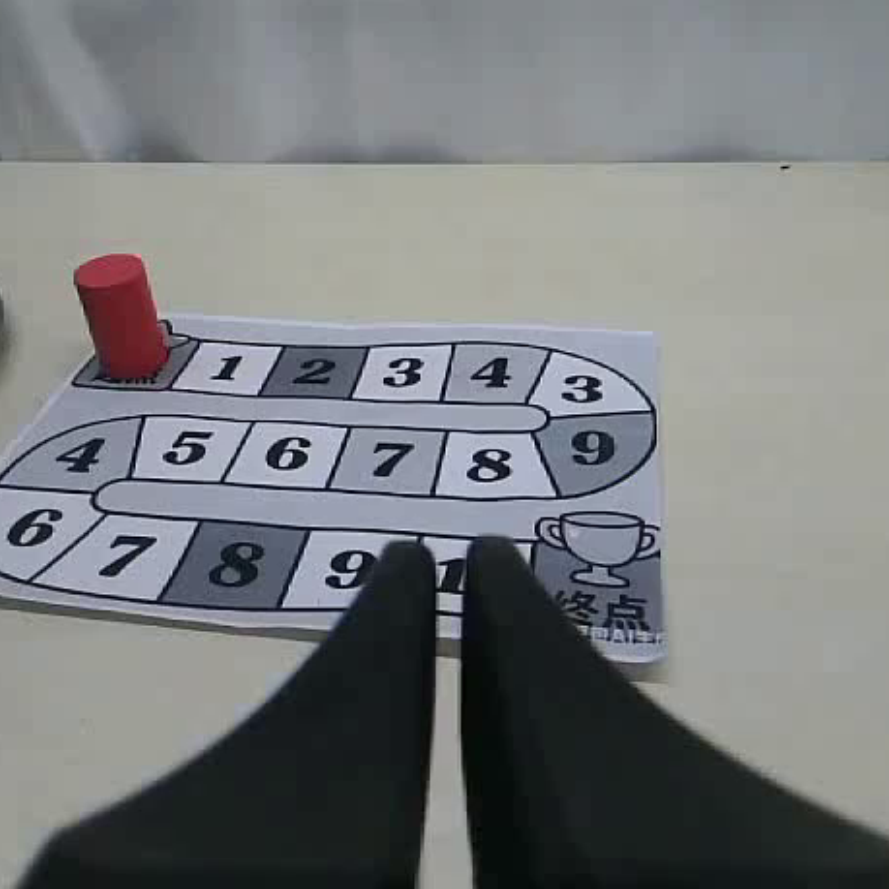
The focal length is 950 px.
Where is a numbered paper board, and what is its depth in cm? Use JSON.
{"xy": [233, 487], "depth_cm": 41.6}
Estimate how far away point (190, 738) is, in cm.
31.5
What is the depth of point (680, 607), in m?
0.348
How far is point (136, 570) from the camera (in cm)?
37.9
